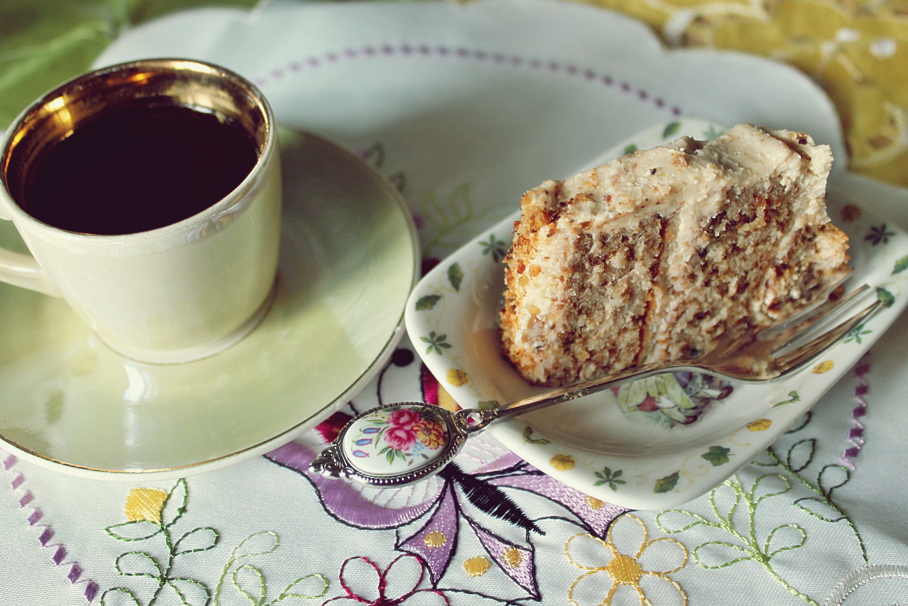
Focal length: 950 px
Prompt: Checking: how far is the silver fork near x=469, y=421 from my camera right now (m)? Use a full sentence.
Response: The z-distance from the camera to the silver fork near x=469, y=421 is 0.218 m.

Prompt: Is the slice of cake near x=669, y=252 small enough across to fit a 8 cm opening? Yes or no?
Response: Yes.

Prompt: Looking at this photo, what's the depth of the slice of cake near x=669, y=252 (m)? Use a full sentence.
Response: The slice of cake near x=669, y=252 appears at a camera distance of 0.230 m.

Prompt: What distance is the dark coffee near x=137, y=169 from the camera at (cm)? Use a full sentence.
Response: Measured from the camera, the dark coffee near x=137, y=169 is 24.9 cm away.

